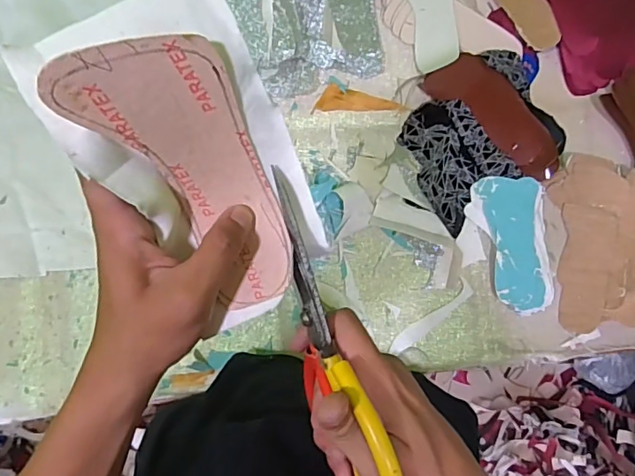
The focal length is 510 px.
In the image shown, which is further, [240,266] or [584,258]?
[584,258]

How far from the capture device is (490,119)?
650mm

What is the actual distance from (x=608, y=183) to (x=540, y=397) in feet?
3.078

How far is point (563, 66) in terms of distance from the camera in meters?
0.676

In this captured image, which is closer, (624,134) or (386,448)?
(386,448)

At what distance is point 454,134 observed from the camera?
2.135 ft

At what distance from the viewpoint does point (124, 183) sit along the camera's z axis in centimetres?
25.4

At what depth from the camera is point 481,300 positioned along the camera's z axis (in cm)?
65.5

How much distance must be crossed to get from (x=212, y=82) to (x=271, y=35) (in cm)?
44.7

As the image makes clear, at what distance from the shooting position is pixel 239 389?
522 millimetres

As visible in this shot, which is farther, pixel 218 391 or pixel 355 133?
pixel 355 133

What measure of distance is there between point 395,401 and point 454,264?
400 millimetres

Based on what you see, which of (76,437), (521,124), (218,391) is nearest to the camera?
(76,437)

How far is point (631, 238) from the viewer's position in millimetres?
622

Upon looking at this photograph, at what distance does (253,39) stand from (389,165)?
235 mm

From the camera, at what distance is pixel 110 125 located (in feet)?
0.787

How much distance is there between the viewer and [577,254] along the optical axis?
25.53 inches

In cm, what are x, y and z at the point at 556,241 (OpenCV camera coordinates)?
(32.4, 0.5, 65.9)

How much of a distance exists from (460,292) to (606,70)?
0.366 m

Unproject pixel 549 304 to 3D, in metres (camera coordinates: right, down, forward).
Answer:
(0.306, 0.087, 0.641)

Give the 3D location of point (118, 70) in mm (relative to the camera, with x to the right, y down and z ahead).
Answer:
(-84, -72, 226)

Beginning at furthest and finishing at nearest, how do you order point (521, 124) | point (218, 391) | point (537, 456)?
point (537, 456) → point (521, 124) → point (218, 391)

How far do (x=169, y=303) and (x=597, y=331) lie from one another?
58.0 cm
